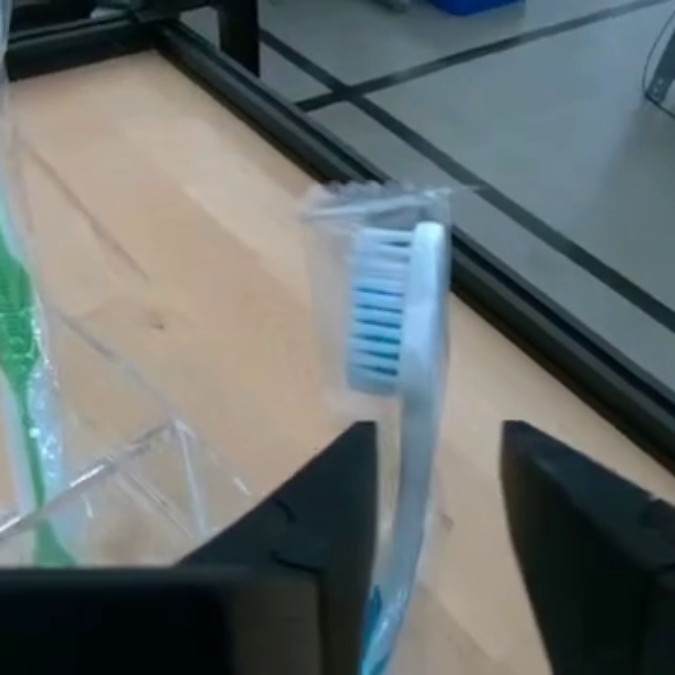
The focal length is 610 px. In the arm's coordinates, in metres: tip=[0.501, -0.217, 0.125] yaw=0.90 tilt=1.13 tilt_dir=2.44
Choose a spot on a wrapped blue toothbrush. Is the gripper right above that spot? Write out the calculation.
Wrapped blue toothbrush: at (400, 357)
Going straight down, the gripper lands at: (437, 443)
Error right in the image ≈ -0.009 m
Error up in the image ≈ 0.003 m
Image right, in the arm's axes = (cos(yaw), sin(yaw)) = (cos(0.90), sin(0.90)) = (0.622, 0.783)
Image up, in the arm's axes = (-sin(yaw), cos(yaw)) = (-0.783, 0.622)
Move = error right × image right + error up × image up = -0.009 × (0.622, 0.783) + 0.003 × (-0.783, 0.622) = (-0.008, -0.005) m
Goal = tip + move = (0.501, -0.217) + (-0.008, -0.005) = (0.493, -0.222) m
Distance to move = √((-0.008)² + (-0.005)²) = 0.009 m
Lined up (within 0.02 m)? 0.009 < 0.02, so yes
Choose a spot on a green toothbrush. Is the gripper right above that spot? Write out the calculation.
Green toothbrush: at (4, 282)
Going straight down, the gripper lands at: (437, 443)
Error right in the image ≈ -0.105 m
Error up in the image ≈ 0.053 m
Image right, in the arm's axes = (cos(yaw), sin(yaw)) = (cos(0.90), sin(0.90)) = (0.622, 0.783)
Image up, in the arm's axes = (-sin(yaw), cos(yaw)) = (-0.783, 0.622)
Move = error right × image right + error up × image up = -0.105 × (0.622, 0.783) + 0.053 × (-0.783, 0.622) = (-0.107, -0.049) m
Goal = tip + move = (0.501, -0.217) + (-0.107, -0.049) = (0.394, -0.266) m
Distance to move = √((-0.107)² + (-0.049)²) = 0.118 m
Lined up (within 0.02 m)? 0.118 ≥ 0.02, so no
